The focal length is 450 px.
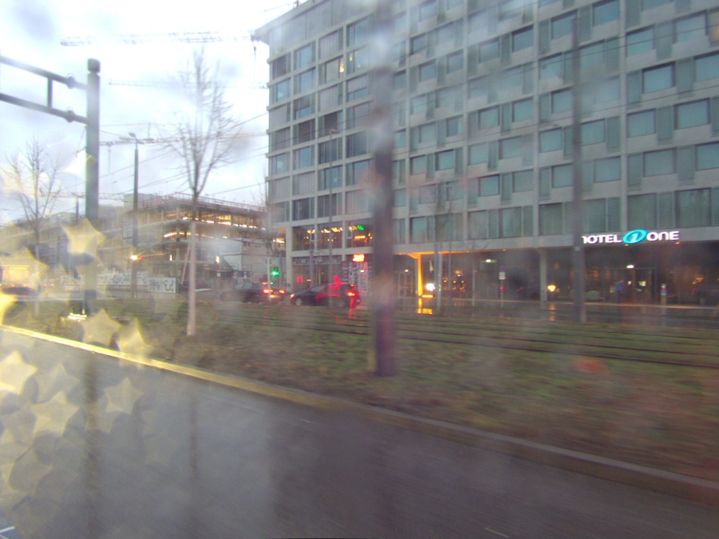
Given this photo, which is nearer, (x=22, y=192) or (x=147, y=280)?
(x=22, y=192)

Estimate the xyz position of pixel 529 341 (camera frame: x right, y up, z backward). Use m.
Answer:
(3.68, -1.52, -10.11)

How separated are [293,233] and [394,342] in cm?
4705

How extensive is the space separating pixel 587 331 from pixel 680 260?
26.5 meters

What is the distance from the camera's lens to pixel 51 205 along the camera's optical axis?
16066 mm

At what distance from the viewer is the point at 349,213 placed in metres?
49.9

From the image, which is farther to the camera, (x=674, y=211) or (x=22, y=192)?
(x=674, y=211)

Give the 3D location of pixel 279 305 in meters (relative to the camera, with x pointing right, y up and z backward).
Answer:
(-4.35, -1.88, -23.99)

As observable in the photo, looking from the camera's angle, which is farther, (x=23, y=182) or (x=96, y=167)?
(x=23, y=182)

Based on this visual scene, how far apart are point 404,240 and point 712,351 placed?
34.7 metres

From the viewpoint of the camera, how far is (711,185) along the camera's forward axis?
30008mm

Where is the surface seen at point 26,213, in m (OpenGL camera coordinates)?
(-12.04, 1.97, -15.34)

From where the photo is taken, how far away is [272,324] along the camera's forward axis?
1333 centimetres

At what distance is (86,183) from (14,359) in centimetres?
615

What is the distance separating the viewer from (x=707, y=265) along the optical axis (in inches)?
1251

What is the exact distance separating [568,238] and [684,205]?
23.8 ft

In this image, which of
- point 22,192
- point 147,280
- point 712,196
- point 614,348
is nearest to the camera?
point 614,348

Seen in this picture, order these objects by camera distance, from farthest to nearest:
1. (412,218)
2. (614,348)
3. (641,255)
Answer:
1. (412,218)
2. (641,255)
3. (614,348)

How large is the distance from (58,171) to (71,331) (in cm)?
826

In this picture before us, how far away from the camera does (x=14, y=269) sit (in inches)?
1697

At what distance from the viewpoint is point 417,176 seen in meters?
42.5

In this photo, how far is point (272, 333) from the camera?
11.2 metres

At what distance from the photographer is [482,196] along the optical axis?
3892 centimetres
